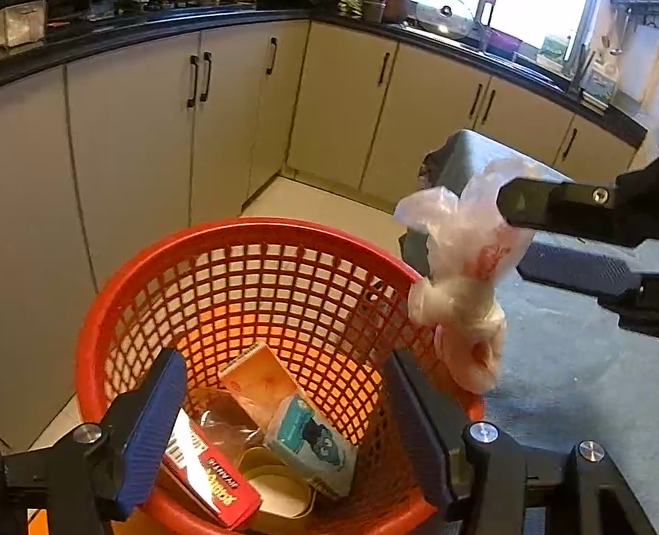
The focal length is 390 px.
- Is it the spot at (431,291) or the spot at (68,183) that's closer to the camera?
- The spot at (431,291).
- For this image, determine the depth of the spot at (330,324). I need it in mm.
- 288 mm.
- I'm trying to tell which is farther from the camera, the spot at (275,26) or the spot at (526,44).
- The spot at (526,44).
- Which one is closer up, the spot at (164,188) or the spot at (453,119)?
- The spot at (164,188).
